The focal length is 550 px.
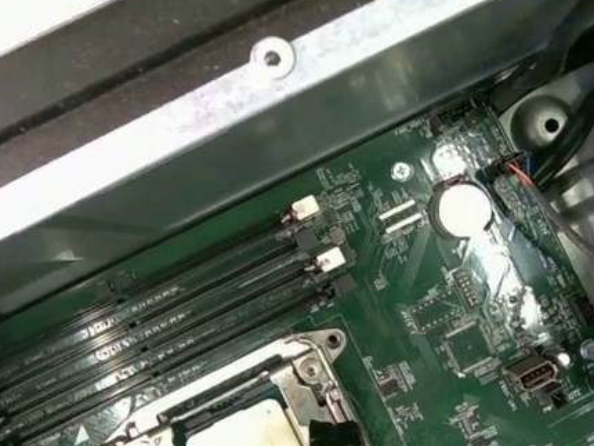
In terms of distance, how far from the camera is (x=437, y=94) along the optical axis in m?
0.20

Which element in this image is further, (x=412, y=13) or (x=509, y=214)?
(x=509, y=214)

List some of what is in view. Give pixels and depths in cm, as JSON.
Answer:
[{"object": "cpu", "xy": [242, 442], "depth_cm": 19.9}]

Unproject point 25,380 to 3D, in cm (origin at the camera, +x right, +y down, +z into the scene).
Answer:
(-10.3, 6.0, 20.7)

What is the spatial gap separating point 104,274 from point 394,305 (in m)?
0.11

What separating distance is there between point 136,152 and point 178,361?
6.25 inches

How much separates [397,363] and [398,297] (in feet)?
0.08

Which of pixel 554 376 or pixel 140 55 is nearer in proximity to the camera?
pixel 140 55

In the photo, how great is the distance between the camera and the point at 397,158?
21.3cm

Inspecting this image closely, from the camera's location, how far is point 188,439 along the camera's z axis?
19.9 centimetres

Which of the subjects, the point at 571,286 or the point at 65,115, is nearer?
the point at 65,115

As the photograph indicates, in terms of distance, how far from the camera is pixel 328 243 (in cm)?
20.8

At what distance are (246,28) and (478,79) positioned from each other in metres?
0.17

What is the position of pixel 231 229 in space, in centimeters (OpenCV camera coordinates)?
(-2.5, 0.3, 20.9)

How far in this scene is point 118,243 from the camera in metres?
0.18

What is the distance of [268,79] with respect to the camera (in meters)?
0.06

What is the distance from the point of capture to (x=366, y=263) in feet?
0.69

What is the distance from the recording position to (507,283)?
210 millimetres
